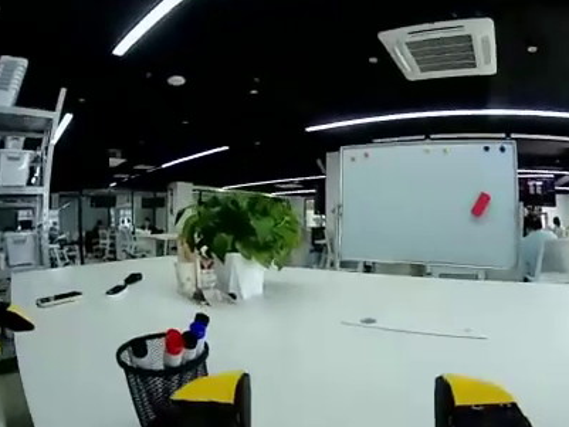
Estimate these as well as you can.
- the pen holder at 158,386 camera range: 0.19 metres.
- the whiteboard at 427,204 distance from the pen holder at 158,386: 1.34 metres.
- range to the whiteboard at 427,204: 1.28 metres.
- viewer distance to the surface at 457,368: 0.33 metres.
- the surface at 389,382 or the surface at 141,190 farther away: The surface at 141,190.
- the surface at 528,23 distance from viewpoint: 1.51 metres.
- camera range to the surface at 412,334: 0.49 metres.
